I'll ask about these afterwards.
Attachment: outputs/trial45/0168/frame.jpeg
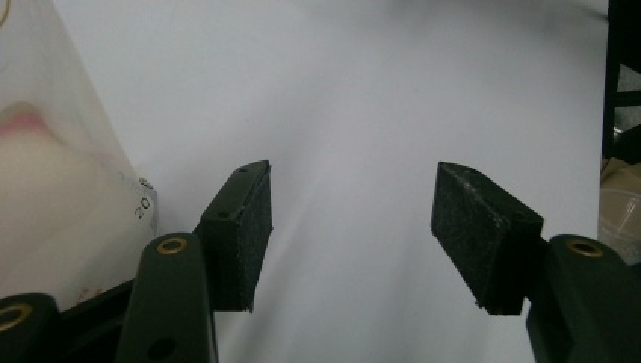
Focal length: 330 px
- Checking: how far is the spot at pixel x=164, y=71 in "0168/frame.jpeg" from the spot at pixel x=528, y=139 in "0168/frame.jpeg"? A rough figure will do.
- 24cm
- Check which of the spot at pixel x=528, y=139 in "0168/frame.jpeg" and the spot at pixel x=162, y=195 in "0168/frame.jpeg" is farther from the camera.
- the spot at pixel x=528, y=139 in "0168/frame.jpeg"
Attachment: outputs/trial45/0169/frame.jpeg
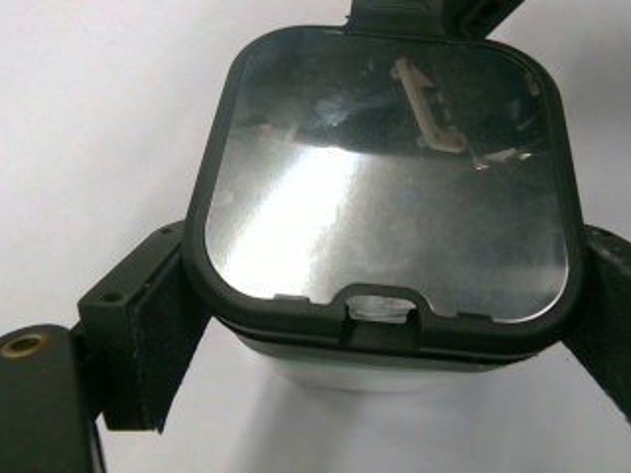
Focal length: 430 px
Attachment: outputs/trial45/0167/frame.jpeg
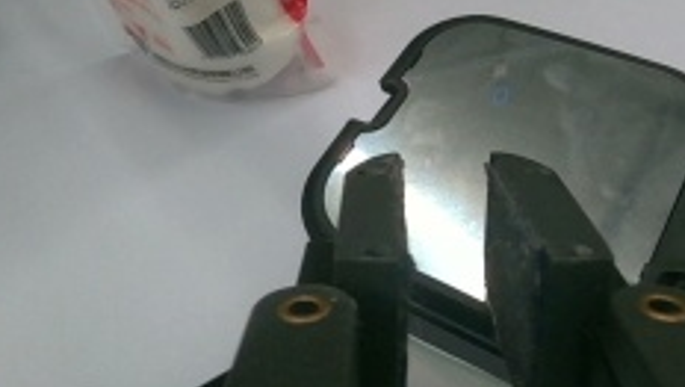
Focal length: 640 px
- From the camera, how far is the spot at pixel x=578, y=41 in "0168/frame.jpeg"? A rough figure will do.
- 27cm
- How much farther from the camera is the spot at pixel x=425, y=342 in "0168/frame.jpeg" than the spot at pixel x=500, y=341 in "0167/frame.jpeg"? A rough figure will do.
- 6cm
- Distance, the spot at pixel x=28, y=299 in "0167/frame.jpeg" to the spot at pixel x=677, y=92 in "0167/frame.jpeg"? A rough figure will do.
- 23cm
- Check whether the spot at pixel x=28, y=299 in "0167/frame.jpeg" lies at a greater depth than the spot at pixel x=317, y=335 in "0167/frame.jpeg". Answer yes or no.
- yes
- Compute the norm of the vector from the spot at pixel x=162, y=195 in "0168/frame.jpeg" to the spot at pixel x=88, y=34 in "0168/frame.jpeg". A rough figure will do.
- 11cm
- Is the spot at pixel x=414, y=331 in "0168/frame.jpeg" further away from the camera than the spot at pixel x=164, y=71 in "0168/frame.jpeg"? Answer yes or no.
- no
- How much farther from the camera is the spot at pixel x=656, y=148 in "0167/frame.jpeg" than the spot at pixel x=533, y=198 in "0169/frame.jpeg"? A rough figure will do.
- 5cm
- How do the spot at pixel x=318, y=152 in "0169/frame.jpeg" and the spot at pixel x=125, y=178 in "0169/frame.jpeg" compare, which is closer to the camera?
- the spot at pixel x=318, y=152 in "0169/frame.jpeg"
